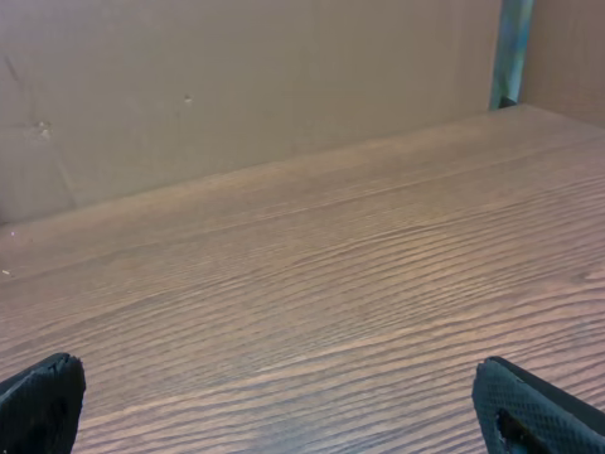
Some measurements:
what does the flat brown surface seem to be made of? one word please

wood

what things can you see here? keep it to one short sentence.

a bare brown wood-grain surface, a plain beige panel behind it, a narrow bluish-green strip and two dark gripper fingertips.

Is the point at (198, 88) at a shallower depth than pixel (354, 348)?

No

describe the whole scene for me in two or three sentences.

an empty brown surface with streaky wood grain fills most of the view, with a plain beige panel standing along the back. there's a narrow bluish-green strip near the top right, next to another beige section. two dark gripper fingertips poke in at the lower left and lower right.

